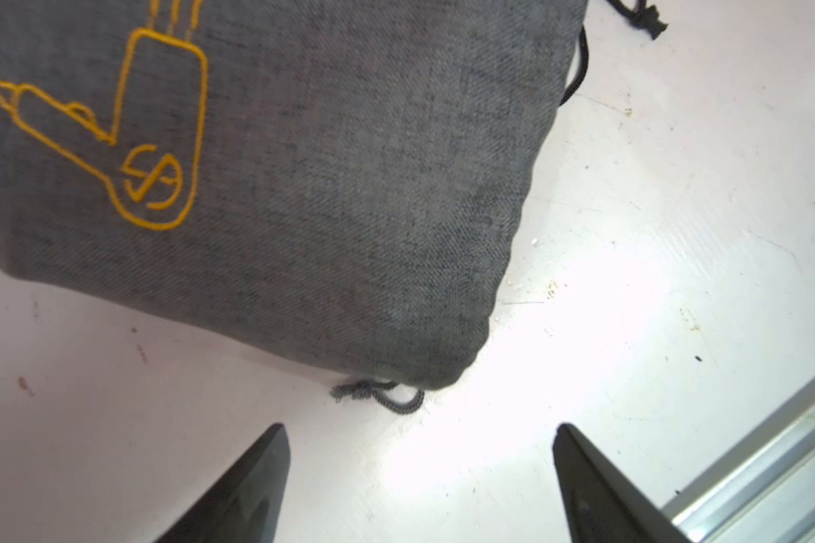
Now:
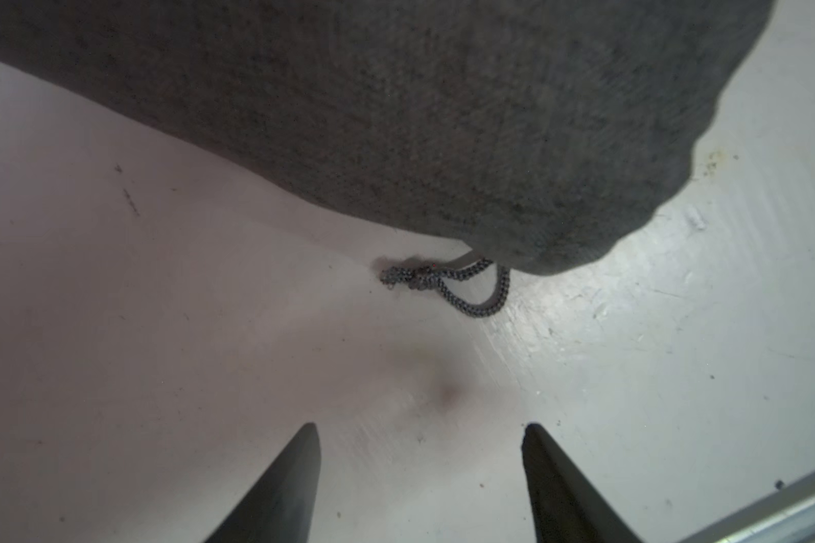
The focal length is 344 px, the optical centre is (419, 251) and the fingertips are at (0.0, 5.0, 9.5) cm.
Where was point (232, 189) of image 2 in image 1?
[220, 341]
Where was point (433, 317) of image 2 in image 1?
[372, 418]
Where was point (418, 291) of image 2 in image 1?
[359, 400]
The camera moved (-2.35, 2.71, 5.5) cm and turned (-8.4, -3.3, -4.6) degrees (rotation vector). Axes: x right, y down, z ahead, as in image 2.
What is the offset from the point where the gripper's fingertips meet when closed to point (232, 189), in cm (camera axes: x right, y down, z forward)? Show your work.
In image 1: (220, 341)
Lens distortion: small, but non-square pixels can throw off triangulation
Depth ≈ 12.1 cm
Right of the camera ≈ -6.6 cm
Down from the camera ≈ -2.0 cm
Offset = (right, down, depth) − fingertips = (-6.6, -2.0, 12.1) − (0.0, 5.0, 9.5) = (-6.6, -7.0, 2.6) cm
Would the fingertips close on that exact spot? no
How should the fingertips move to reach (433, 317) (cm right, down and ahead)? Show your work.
In image 1: (372, 418)
Lens distortion: small
Without the rotation = (372, 418) rotated by (8.4, 3.3, 4.6) degrees = (384, 355)
Parallax in x = 384 − 433 = -49 px
Pixels from centre = 384 − 419 = -35 px
Depth = (focal length × move right − pixels from centre × move ahead) / parallax = (344 × (-2.35) − (-35) × 5.5) / (-49) = (-808.4 − (-192.5)) / (-49) = -615.9 / (-49) = 12.6 cm
Right of the camera = (x − centre x) × depth / focal length = (433 − 419) × 12.6 / 344 = 0.5 cm
Down from the camera = (y − centre y) × depth / focal length = (317 − 251) × 12.6 / 344 = 2.4 cm
Offset = (right, down, depth) − fingertips = (0.5, 2.4, 12.6) − (0.0, 5.0, 9.5) = (0.5, -2.6, 3.1) cm
Would the fingertips close on that exact spot? no
